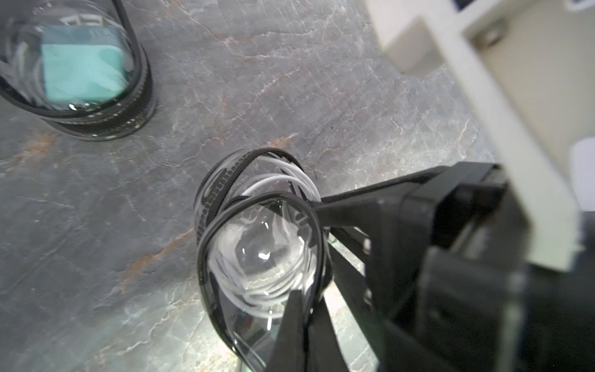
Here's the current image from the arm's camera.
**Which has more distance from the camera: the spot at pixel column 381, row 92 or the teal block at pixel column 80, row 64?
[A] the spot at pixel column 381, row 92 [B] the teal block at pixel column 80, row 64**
A

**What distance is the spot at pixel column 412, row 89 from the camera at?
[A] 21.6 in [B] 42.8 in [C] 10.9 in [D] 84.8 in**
C

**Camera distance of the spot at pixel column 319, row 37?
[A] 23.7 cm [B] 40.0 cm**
A

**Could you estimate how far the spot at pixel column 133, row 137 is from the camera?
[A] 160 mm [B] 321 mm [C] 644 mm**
A

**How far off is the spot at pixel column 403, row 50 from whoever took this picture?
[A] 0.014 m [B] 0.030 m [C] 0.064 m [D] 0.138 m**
C

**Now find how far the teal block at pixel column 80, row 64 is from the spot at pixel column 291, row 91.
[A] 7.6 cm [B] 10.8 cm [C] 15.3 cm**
C

